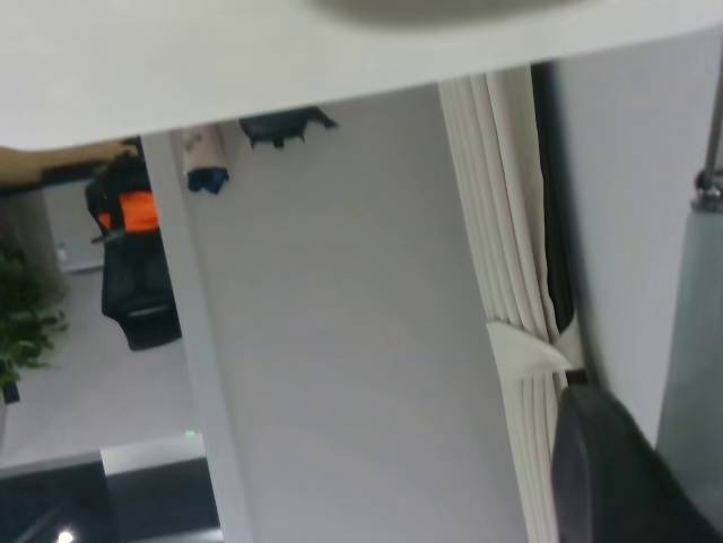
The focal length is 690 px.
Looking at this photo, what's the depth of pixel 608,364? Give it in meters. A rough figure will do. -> 1.09 meters
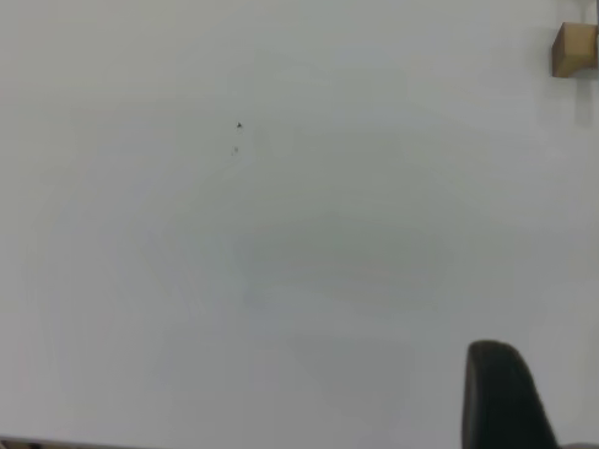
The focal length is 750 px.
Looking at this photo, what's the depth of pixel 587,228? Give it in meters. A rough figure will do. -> 0.52 meters
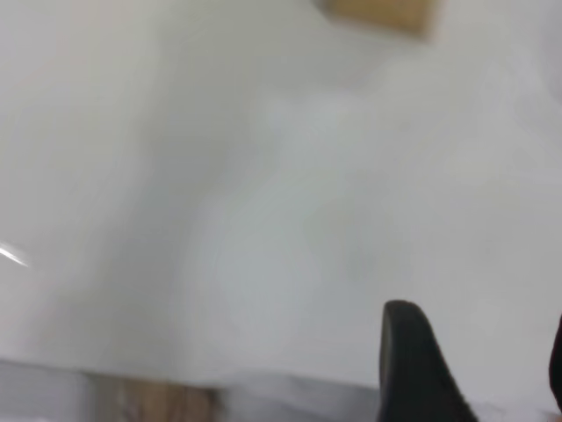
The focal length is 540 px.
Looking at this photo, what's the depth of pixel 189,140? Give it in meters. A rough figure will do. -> 0.38 meters
